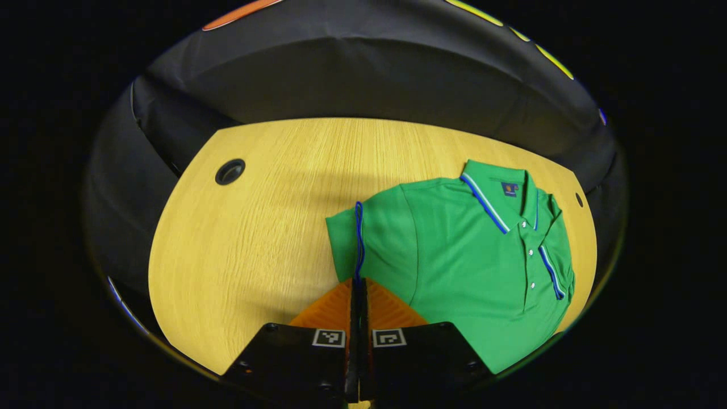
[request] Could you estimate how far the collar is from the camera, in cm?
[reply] 19.7 cm
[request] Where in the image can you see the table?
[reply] (255,227)
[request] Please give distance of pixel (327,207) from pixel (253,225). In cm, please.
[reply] 8.7 cm
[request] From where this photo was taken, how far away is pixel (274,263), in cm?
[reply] 15.4 cm
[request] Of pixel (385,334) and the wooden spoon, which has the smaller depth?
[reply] This image doesn't seem to have a wooden spoon in it.
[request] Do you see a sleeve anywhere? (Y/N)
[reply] Y
